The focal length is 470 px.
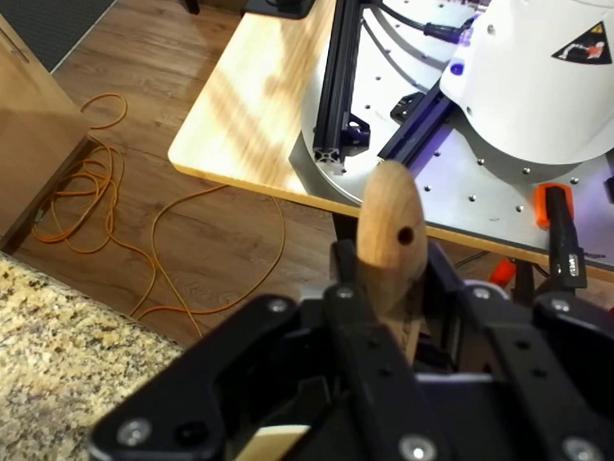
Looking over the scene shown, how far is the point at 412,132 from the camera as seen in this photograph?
0.43 m

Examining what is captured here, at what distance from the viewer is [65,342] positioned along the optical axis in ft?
1.48

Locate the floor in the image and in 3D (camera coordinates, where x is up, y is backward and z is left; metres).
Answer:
(218, 250), at (-0.060, -1.432, 0.271)

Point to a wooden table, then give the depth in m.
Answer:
[238, 122], 0.504 m

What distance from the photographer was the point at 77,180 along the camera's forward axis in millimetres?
1623

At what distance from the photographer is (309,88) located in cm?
49.9

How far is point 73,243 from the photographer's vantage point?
1510 mm

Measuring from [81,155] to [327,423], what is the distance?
5.890ft

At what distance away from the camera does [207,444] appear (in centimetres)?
8.5

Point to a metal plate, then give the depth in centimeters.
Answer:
(481, 218), 41.0 centimeters

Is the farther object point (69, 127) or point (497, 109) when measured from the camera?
point (69, 127)

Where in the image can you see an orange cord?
(187,310)

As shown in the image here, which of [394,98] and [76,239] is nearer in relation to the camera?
[394,98]

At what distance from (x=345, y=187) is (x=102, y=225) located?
50.90 inches

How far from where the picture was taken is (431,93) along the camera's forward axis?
0.45m

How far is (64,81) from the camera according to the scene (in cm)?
185.5

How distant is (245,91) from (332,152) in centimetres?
14.8

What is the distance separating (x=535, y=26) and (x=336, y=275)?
10.64 inches

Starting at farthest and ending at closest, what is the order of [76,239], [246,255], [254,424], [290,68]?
[76,239] > [246,255] > [290,68] > [254,424]

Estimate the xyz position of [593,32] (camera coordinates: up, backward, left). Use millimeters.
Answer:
(125, -297, -181)

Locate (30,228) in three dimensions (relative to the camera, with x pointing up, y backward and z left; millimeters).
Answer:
(7, -1556, 919)
